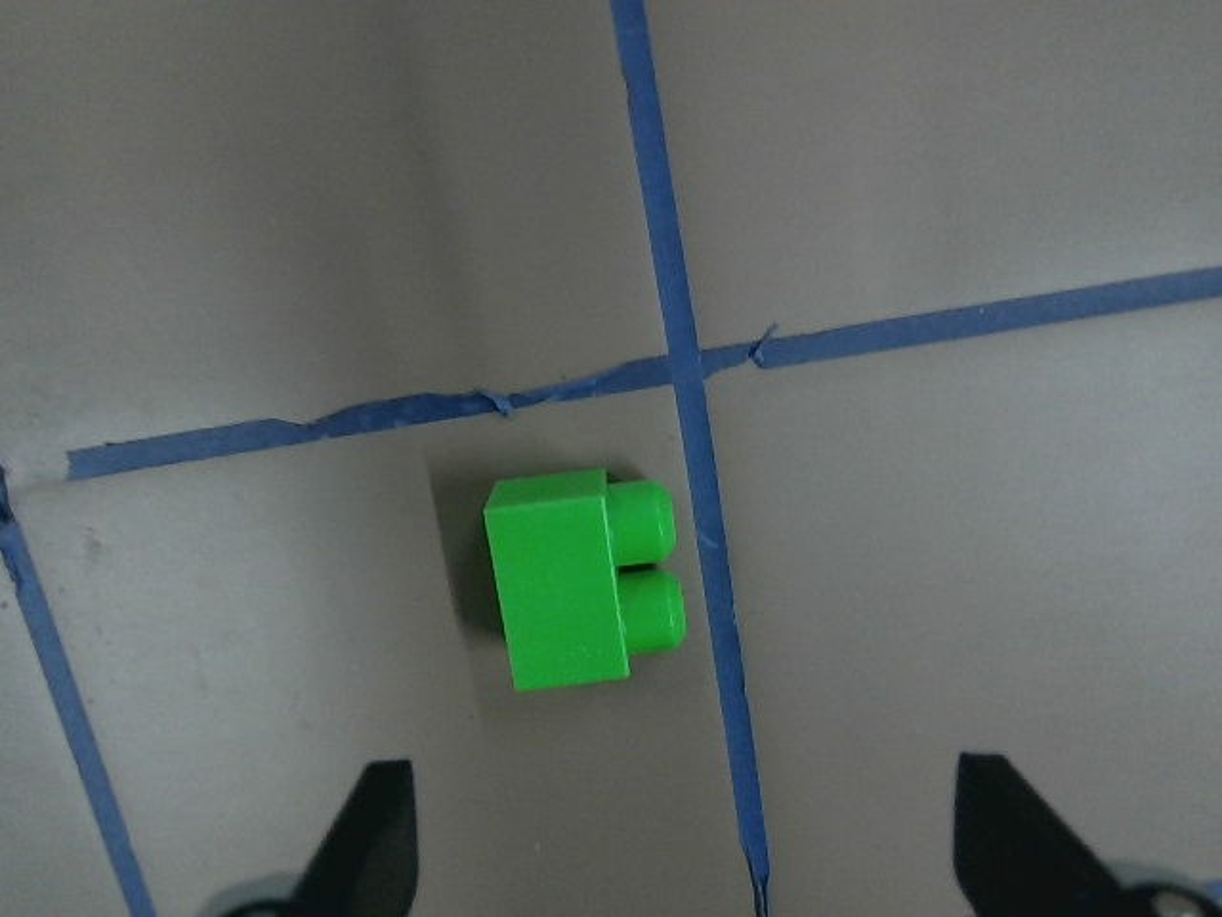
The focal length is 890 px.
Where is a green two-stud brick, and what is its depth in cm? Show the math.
Pixel: (568, 581)
Edges: (572, 470), (601, 682)
Size in the image = √((601 − 572)² + (682 − 470)²) = 214 px
True size ≈ 6.8 cm
Depth = focal length × true size ÷ size in the image = 890 × 6.8 ÷ 214 = 28.3 cm
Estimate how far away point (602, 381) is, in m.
0.291
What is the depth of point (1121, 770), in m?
0.327
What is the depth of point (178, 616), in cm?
31.2
